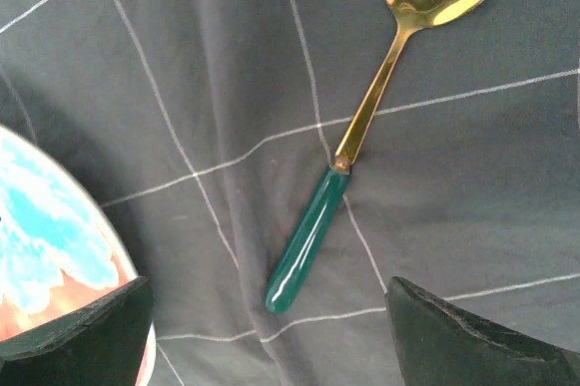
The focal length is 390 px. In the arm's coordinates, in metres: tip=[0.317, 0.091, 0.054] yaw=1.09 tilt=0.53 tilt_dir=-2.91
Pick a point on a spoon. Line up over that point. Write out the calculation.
Spoon: at (415, 15)
Where the gripper would land: (298, 237)
Gap right in the picture ≈ 0.036 m
Gap up in the picture ≈ 0.090 m
Picture right, in the arm's axes = (cos(yaw), sin(yaw)) = (cos(1.09), sin(1.09)) = (0.462, 0.887)
Picture up, in the arm's axes = (-sin(yaw), cos(yaw)) = (-0.887, 0.462)
Move = gap right × picture right + gap up × picture up = 0.036 × (0.462, 0.887) + 0.090 × (-0.887, 0.462) = (-0.063, 0.074) m
Goal = tip + move = (0.317, 0.091) + (-0.063, 0.074) = (0.254, 0.165) m
Length of the move = √((-0.063)² + 0.074²) = 0.097 m
Lined up already (within 0.02 m)? 0.097 ≥ 0.02, so no
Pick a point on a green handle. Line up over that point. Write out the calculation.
Green handle: at (283, 288)
Where the gripper would land: (298, 237)
Gap right in the picture ≈ -0.006 m
Gap up in the picture ≈ -0.029 m
Picture right, in the arm's axes = (cos(yaw), sin(yaw)) = (cos(1.09), sin(1.09)) = (0.462, 0.887)
Picture up, in the arm's axes = (-sin(yaw), cos(yaw)) = (-0.887, 0.462)
Move = gap right × picture right + gap up × picture up = -0.006 × (0.462, 0.887) + (-0.029) × (-0.887, 0.462) = (0.023, -0.019) m
Goal = tip + move = (0.317, 0.091) + (0.023, -0.019) = (0.340, 0.072) m
Length of the move = √(0.023² + (-0.019)²) = 0.030 m
Lined up already (within 0.02 m)? 0.030 ≥ 0.02, so no
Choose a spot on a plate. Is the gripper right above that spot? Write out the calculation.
Plate: at (36, 249)
Where the gripper would land: (298, 237)
Gap right in the picture ≈ -0.173 m
Gap up in the picture ≈ -0.041 m
Picture right, in the arm's axes = (cos(yaw), sin(yaw)) = (cos(1.09), sin(1.09)) = (0.462, 0.887)
Picture up, in the arm's axes = (-sin(yaw), cos(yaw)) = (-0.887, 0.462)
Move = gap right × picture right + gap up × picture up = -0.173 × (0.462, 0.887) + (-0.041) × (-0.887, 0.462) = (-0.044, -0.172) m
Goal = tip + move = (0.317, 0.091) + (-0.044, -0.172) = (0.273, -0.081) m
Length of the move = √((-0.044)² + (-0.172)²) = 0.178 m
Lined up (within 0.02 m)? 0.178 ≥ 0.02, so no
